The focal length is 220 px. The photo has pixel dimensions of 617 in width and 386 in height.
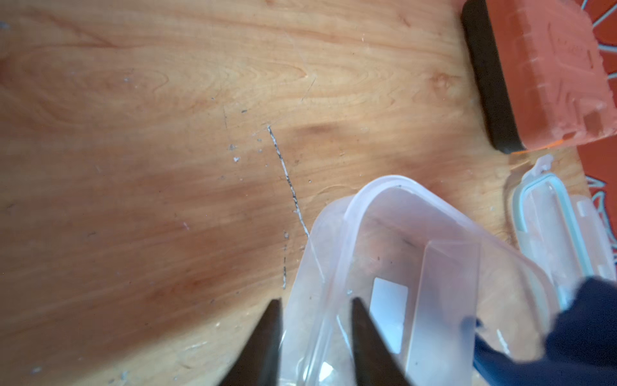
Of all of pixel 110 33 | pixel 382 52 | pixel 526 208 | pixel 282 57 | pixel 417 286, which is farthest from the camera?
pixel 526 208

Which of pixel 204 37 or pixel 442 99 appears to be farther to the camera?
pixel 442 99

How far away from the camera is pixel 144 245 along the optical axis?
10.4 centimetres

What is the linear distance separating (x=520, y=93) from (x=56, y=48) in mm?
367

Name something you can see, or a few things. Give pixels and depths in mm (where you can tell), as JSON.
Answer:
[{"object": "orange tool case", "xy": [540, 67], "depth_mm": 222}, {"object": "divided lunch box", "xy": [417, 230]}]

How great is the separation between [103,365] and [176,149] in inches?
3.72

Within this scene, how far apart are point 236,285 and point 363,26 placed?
8.63 inches

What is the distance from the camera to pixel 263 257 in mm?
127

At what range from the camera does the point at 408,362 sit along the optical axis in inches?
6.26

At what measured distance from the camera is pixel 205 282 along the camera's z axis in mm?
113

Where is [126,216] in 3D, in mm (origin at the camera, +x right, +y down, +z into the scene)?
(-88, 13, 103)

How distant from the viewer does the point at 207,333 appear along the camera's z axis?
0.110 metres

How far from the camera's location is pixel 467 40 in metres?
0.274

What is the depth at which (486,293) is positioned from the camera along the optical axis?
214 mm

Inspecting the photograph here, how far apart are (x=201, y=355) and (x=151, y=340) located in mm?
24

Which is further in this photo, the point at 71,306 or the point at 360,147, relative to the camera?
the point at 360,147

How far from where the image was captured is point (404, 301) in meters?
0.166

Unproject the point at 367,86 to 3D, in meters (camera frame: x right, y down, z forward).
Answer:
(0.048, -0.081, 0.186)
